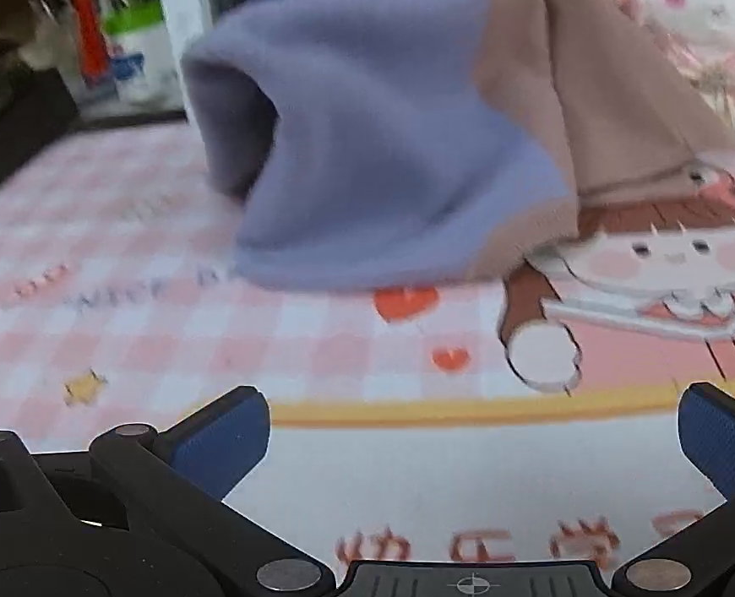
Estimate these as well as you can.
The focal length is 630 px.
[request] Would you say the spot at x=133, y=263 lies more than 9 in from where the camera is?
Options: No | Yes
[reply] Yes
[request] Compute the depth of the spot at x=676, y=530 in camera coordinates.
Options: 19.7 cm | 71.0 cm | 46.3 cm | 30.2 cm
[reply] 19.7 cm
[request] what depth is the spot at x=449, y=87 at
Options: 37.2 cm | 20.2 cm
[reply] 37.2 cm
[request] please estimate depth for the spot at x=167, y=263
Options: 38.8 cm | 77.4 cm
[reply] 38.8 cm
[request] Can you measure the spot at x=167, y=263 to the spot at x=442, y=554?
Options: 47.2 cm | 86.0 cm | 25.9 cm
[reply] 25.9 cm
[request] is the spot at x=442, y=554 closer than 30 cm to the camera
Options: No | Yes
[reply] Yes
